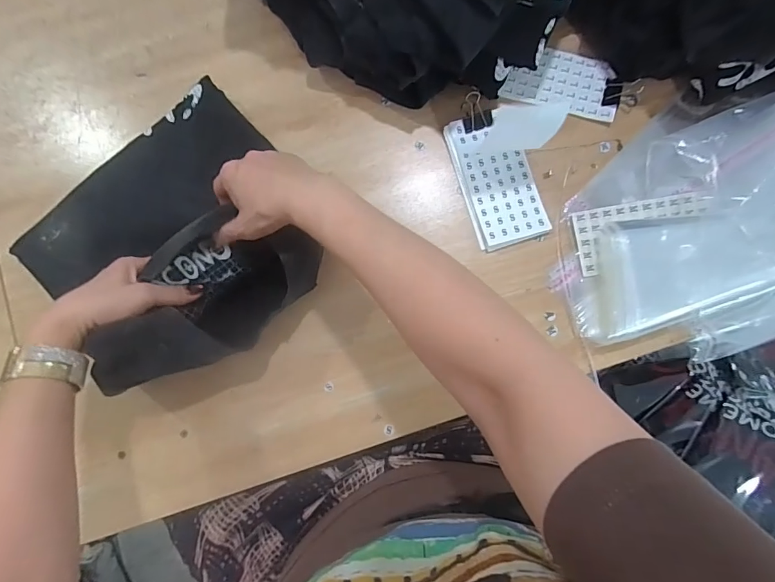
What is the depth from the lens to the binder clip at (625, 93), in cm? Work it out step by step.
Edges: (603, 89), (642, 91)
True size across the view ~ 4.1 cm
Size in the image = sqrt((642 - 603)**2 + (91 - 89)**2) = 39 px
Focal length ~ 420 px
Depth = focal length * true size / size in the image = 420 * 4.1 / 39 = 44.2 cm
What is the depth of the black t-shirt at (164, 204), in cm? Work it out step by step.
Edges: (52, 298), (252, 125)
True size across the view ~ 25.1 cm
Size in the image = sqrt((252 - 52)**2 + (298 - 125)**2) = 264 px
Depth = focal length * true size / size in the image = 420 * 25.1 / 264 = 39.9 cm
